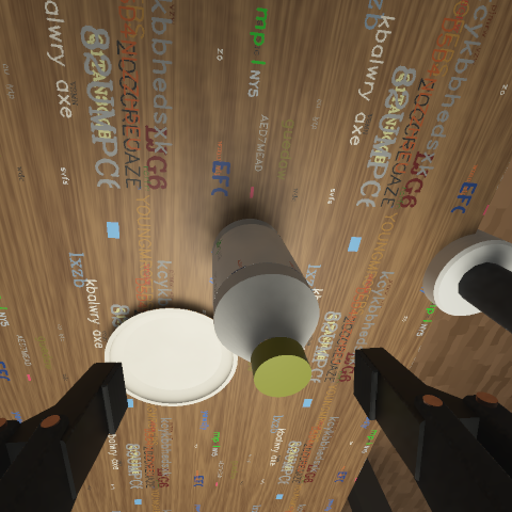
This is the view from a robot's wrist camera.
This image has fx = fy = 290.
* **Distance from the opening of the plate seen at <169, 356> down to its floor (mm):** 8
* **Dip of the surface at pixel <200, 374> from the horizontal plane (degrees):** 0
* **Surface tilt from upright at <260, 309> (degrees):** 36
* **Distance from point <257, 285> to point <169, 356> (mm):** 206
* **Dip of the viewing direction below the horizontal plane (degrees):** 63
